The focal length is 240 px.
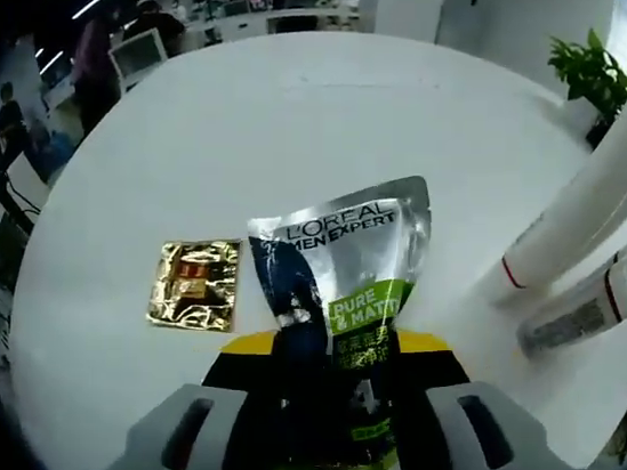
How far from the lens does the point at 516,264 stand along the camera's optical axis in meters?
0.098

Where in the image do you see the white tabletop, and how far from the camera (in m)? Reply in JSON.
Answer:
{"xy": [316, 120], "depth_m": 0.244}

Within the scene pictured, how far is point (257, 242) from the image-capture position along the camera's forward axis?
0.136m

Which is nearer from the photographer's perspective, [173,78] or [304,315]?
[304,315]

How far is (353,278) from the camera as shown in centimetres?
11.4

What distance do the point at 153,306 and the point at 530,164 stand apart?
0.434 meters

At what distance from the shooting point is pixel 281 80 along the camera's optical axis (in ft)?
1.061

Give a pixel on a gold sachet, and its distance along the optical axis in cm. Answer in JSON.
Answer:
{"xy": [193, 284], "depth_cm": 14.3}

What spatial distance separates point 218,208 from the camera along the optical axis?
178 millimetres

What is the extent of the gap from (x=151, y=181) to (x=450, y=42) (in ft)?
11.103

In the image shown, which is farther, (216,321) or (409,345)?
(216,321)

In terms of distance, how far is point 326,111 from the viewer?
25.7cm

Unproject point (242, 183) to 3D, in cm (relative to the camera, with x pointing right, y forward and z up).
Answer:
(-5.9, 19.2, 4.3)

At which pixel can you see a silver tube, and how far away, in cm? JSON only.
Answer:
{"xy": [342, 280], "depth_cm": 11.5}

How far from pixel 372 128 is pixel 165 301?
9.78 inches

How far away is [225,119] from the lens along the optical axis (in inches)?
10.13

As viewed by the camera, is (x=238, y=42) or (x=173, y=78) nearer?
(x=173, y=78)

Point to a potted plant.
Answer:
[588,69]

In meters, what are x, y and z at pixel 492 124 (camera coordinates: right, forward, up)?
(0.274, 0.268, 0.170)

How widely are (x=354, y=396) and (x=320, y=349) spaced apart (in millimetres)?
28

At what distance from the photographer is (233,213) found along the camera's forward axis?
0.572ft
